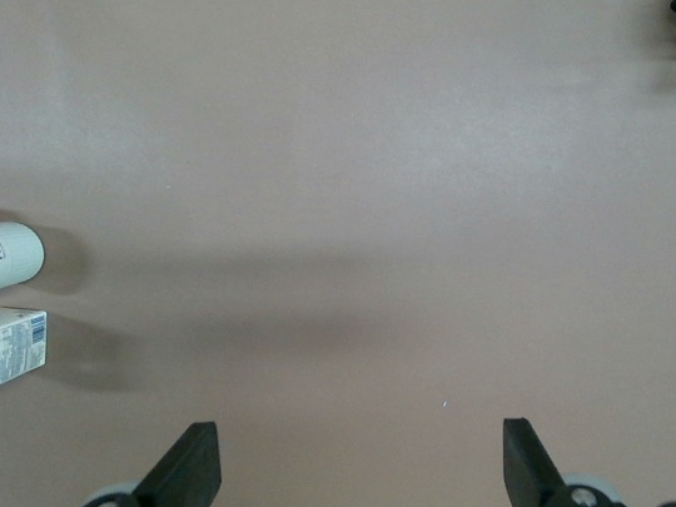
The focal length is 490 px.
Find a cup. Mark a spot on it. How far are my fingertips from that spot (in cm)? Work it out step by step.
Where the fingertips would meet: at (363, 427), depth ≈ 16.4 cm
Cup: at (18, 249), depth ≈ 55.7 cm
Forward = object depth − fingertip depth = 55.7 − 16.4 = 39.3 cm
Right of the fingertips ≈ -42.7 cm
Down from the fingertips ≈ -6.1 cm
Straight-line distance = √(forward² + right² + down²) = √(39.3² + (-42.7)² + (-6.1)²) = 58.4 cm
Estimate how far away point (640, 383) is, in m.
0.612
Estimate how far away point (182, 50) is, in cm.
56.7
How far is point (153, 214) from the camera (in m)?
0.593
